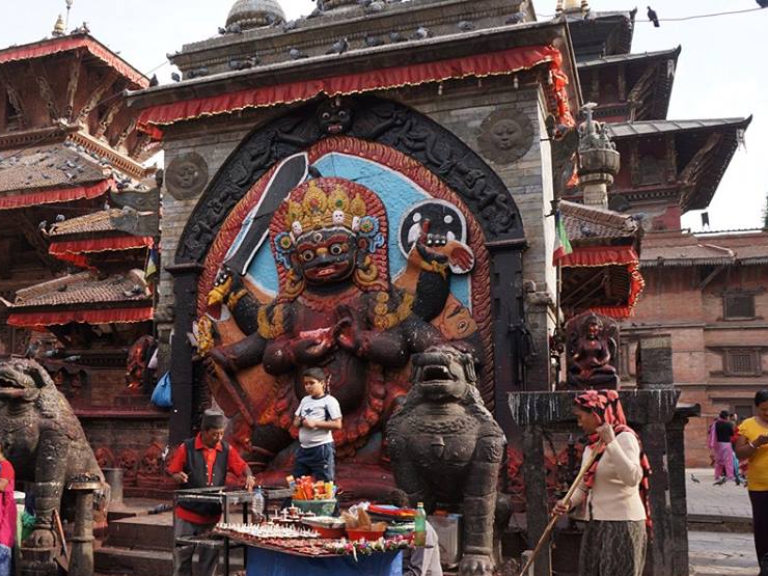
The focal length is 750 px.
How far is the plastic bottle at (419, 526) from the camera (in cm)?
537.5
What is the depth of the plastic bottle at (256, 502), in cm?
612.9
